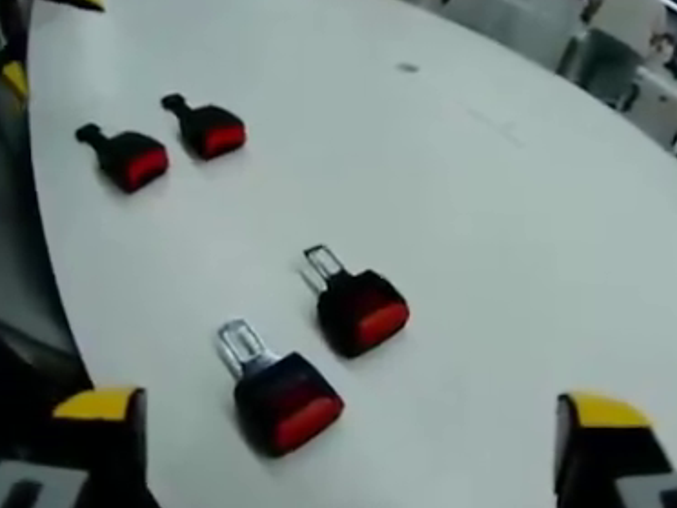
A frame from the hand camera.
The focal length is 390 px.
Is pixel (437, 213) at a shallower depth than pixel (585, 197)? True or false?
true

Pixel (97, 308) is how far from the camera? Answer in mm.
233 millimetres

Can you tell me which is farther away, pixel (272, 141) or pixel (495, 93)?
pixel (495, 93)

